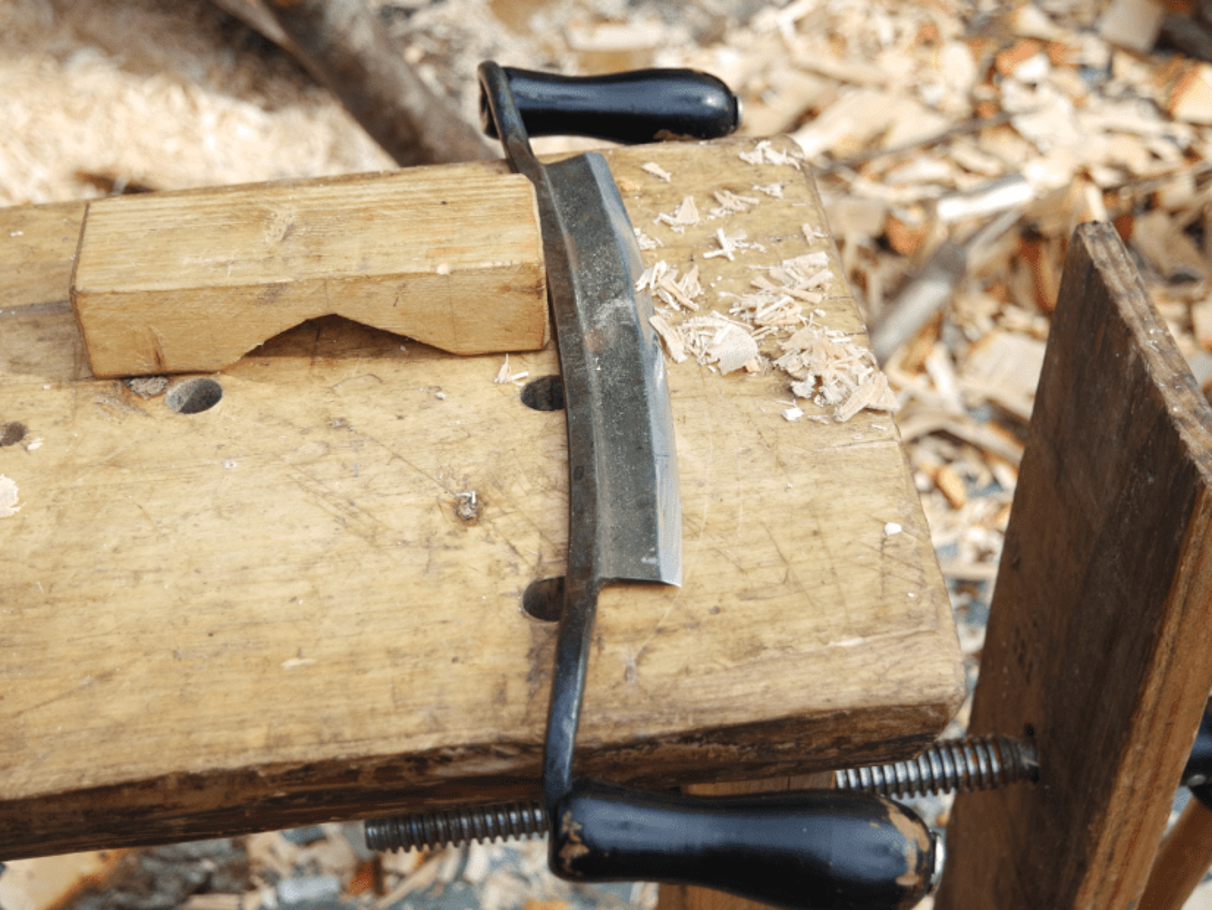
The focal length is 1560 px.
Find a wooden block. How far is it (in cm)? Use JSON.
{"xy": [310, 269], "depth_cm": 71.4}
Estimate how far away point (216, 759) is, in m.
0.62
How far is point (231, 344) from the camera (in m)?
0.73
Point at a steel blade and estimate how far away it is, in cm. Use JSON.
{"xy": [612, 385], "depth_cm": 70.5}
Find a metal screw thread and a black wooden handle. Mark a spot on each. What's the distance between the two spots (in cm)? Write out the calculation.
Metal screw thread: pixel (882, 777), depth ≈ 78.8 cm
Black wooden handle: pixel (621, 104), depth ≈ 84.1 cm
Offset across the image ≈ 37.5 cm
Depth offset = 84.1 − 78.8 = 5.3 cm
Distance = √(offset across the image² + depth offset²) = √(37.5² + 5.3²) = 37.9 cm
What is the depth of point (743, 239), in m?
0.79
